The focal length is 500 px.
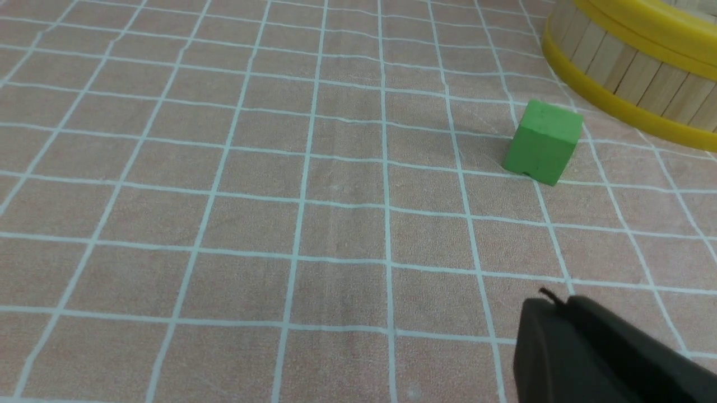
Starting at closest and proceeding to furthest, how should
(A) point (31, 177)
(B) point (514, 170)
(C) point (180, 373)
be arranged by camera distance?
(C) point (180, 373), (A) point (31, 177), (B) point (514, 170)

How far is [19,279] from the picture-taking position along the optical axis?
221mm

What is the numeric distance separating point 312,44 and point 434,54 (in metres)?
0.101

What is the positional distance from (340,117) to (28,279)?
0.650 ft

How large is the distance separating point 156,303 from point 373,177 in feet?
0.455

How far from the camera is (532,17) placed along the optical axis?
49.7 cm

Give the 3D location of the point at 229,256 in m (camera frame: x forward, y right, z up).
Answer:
(0.246, -0.064, -0.023)

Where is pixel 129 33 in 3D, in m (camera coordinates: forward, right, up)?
(0.374, -0.171, 0.129)

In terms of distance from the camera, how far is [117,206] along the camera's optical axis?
257 millimetres

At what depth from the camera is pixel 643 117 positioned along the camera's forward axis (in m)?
0.376

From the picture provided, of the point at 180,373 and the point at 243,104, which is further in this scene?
the point at 243,104

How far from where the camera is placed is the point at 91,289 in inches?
8.75

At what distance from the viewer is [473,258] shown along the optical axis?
0.882 feet

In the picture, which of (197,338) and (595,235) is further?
(595,235)

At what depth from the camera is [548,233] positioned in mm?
291

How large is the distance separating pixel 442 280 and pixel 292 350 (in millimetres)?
84

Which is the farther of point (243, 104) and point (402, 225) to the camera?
point (243, 104)

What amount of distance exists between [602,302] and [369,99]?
7.79 inches

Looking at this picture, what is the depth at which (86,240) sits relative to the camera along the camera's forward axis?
0.787 ft

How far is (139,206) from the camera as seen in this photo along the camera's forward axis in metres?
0.260

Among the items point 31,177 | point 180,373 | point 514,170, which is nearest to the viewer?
point 180,373

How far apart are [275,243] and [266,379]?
0.072 m

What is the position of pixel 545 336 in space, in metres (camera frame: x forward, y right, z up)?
(0.097, 0.035, -0.025)
